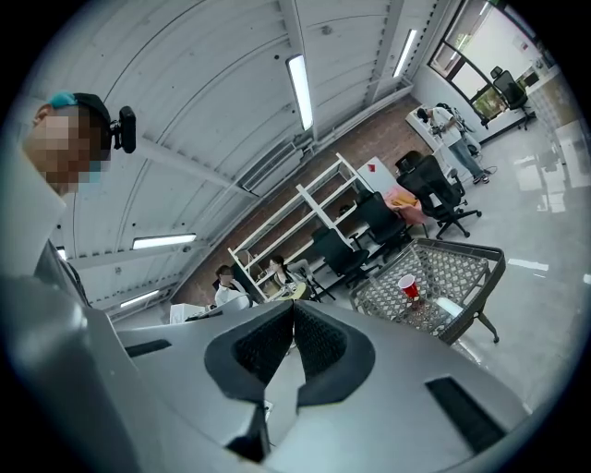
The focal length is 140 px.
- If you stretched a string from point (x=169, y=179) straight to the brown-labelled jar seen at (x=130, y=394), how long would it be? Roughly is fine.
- This image doesn't seem to have a brown-labelled jar in it.
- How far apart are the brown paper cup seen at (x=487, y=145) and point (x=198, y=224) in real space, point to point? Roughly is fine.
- I don't see a brown paper cup.
